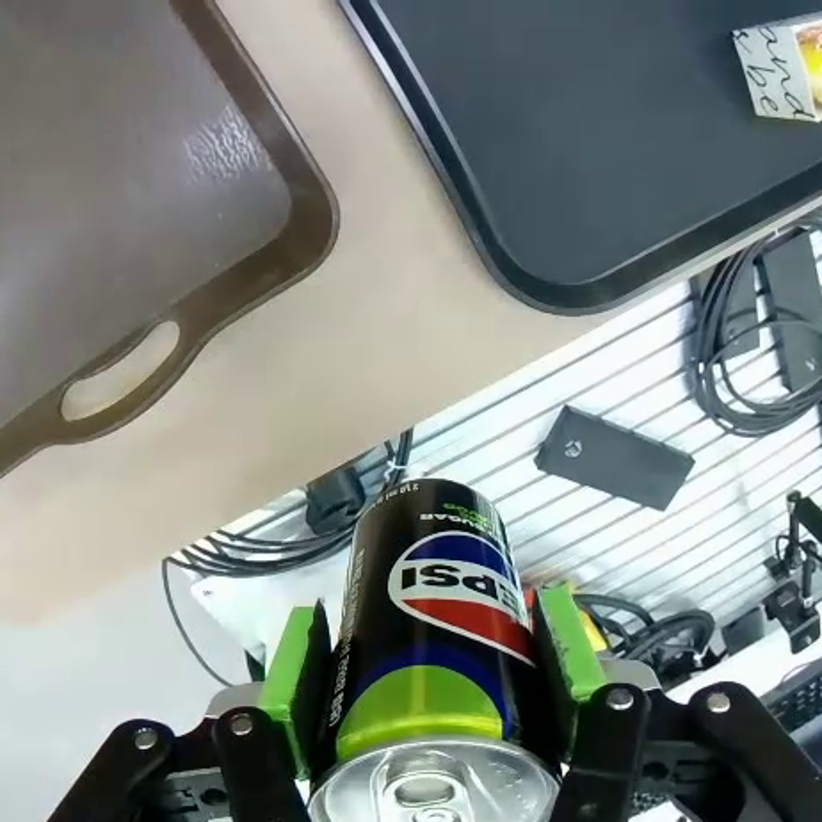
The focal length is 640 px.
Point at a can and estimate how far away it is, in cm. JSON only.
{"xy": [438, 730], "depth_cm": 9.6}
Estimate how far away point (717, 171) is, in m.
0.307
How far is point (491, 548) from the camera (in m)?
0.152
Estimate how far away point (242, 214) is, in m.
0.293
